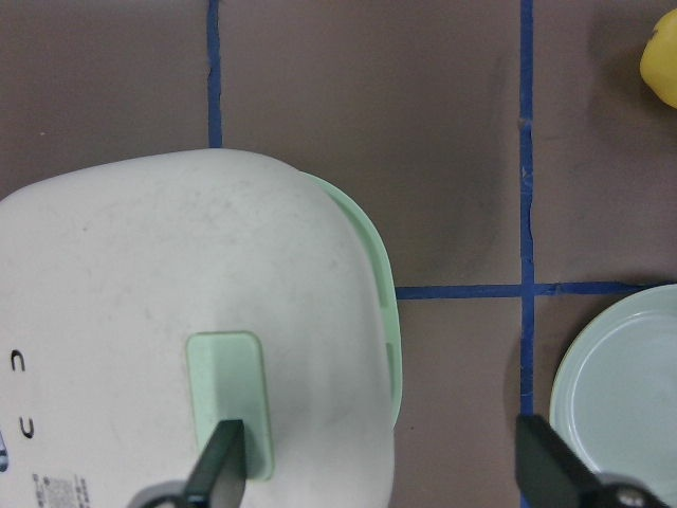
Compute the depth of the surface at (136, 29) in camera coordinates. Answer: About 0.379 m.
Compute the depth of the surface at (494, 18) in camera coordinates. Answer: About 0.384 m.
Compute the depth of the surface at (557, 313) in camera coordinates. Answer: About 0.397 m.
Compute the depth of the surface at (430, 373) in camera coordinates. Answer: About 0.397 m.
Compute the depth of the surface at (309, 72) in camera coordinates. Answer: About 0.383 m.
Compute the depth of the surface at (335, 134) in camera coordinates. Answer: About 0.386 m.
